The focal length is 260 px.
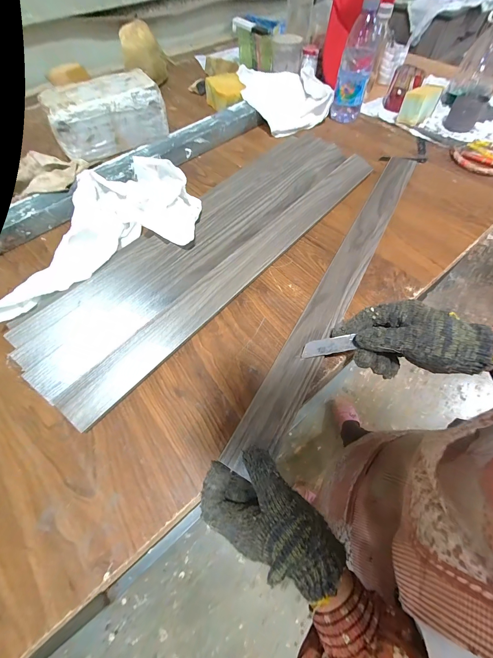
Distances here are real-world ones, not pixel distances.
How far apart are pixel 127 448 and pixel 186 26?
1472 mm

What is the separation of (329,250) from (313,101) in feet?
1.57

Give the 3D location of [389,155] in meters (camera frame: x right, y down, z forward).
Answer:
(0.322, -0.389, 0.589)

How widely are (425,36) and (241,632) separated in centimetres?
254.4

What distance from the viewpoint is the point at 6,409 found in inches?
12.67

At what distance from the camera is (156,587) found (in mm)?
868

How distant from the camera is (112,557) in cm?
24.6

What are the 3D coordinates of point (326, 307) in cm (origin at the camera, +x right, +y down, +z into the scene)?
(11.0, -2.9, 36.0)

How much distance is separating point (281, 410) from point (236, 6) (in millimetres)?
1579

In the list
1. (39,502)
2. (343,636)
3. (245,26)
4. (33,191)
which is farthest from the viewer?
(245,26)

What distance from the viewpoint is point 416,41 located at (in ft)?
4.13

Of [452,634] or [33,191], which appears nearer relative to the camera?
[452,634]

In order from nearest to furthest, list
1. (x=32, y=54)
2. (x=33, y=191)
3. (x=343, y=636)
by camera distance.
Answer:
1. (x=343, y=636)
2. (x=33, y=191)
3. (x=32, y=54)

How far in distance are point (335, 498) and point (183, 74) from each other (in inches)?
49.14

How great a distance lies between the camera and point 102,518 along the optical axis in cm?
26.2

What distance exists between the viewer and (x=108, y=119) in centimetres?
55.5

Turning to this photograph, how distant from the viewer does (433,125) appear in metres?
0.65

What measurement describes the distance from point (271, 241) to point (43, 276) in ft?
1.15

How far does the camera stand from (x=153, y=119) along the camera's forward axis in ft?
1.96

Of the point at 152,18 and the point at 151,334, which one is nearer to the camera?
the point at 151,334

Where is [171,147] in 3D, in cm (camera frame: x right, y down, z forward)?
(-15.8, -38.1, 55.1)

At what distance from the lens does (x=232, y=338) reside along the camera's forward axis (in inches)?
14.10

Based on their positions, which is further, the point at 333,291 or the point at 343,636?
the point at 333,291
